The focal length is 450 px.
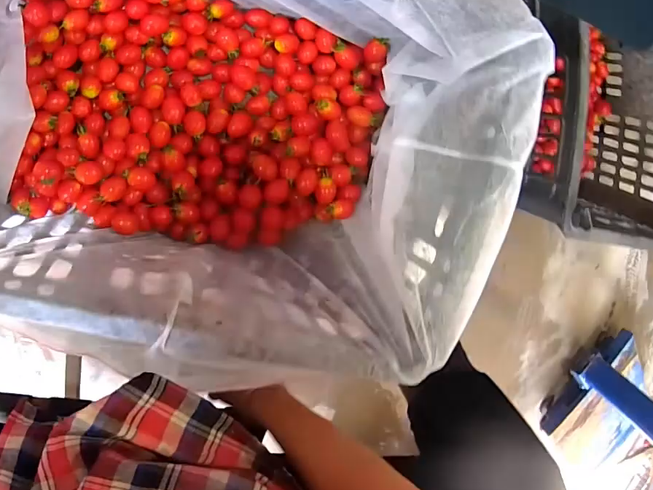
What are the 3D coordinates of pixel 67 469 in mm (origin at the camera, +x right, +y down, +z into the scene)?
(-184, 161, 254)

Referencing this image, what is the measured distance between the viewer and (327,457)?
344 mm

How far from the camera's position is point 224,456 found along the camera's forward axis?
1.067 feet

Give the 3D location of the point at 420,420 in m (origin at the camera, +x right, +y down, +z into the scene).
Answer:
(0.112, 0.191, 0.471)

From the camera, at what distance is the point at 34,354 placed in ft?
1.747

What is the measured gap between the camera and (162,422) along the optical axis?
12.15 inches

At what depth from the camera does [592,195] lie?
68.3cm

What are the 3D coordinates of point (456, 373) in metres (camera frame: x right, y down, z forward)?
(0.156, 0.143, 0.494)

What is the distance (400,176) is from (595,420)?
2.915ft

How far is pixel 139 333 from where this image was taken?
292 millimetres

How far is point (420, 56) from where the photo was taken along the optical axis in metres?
0.406

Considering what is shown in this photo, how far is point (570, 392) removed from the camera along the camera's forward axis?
3.026ft

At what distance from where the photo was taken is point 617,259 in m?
0.851
